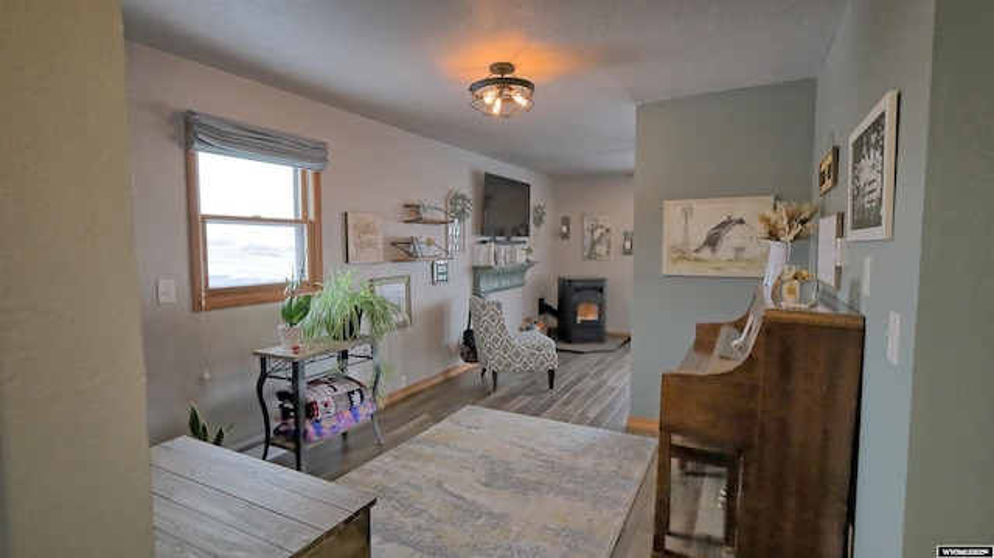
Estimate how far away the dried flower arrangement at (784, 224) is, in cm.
220.9
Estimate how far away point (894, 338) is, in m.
1.194
